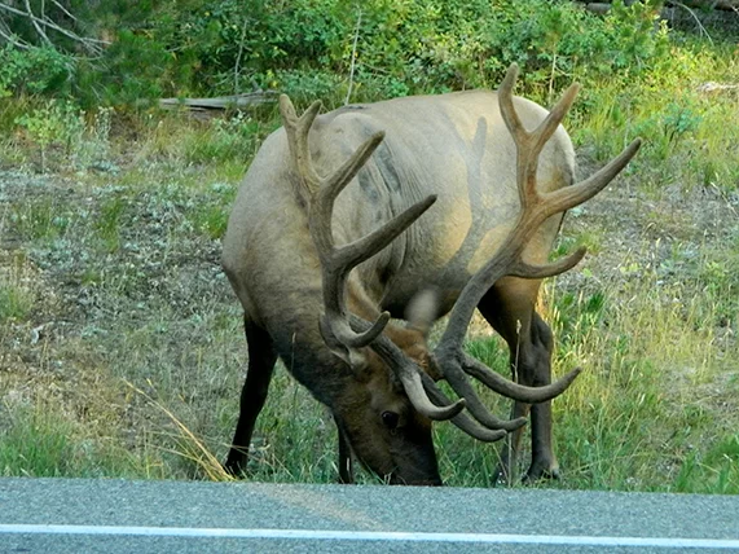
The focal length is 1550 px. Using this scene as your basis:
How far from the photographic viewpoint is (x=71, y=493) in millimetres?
6566

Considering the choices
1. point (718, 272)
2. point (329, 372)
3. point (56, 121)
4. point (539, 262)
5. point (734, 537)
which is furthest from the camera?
point (56, 121)

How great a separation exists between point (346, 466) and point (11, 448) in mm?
1813

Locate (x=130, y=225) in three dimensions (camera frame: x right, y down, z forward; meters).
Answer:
(-1.99, -0.43, 12.95)

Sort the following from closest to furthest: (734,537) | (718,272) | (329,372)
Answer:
(734,537) < (329,372) < (718,272)

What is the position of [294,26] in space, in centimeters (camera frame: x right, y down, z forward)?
(-76, -255, 1584)

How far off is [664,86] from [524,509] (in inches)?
394

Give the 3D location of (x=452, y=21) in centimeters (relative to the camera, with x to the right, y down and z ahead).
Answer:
(87, -268, 1630)

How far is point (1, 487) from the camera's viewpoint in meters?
6.70

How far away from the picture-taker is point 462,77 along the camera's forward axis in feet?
51.0

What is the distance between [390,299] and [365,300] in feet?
3.29

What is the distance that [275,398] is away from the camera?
992 centimetres

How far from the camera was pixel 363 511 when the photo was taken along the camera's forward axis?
20.7 feet

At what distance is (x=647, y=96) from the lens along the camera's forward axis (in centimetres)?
1536

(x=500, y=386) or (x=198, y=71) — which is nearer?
(x=500, y=386)

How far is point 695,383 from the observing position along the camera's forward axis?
10517 millimetres

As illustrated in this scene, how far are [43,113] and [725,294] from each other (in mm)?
6510

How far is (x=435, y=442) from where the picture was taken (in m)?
9.04

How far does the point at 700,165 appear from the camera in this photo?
14.2 m

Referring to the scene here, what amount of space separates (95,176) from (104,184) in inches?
10.4

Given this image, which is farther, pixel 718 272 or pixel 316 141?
pixel 718 272

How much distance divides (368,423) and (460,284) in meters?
1.77

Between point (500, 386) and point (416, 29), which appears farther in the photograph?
point (416, 29)
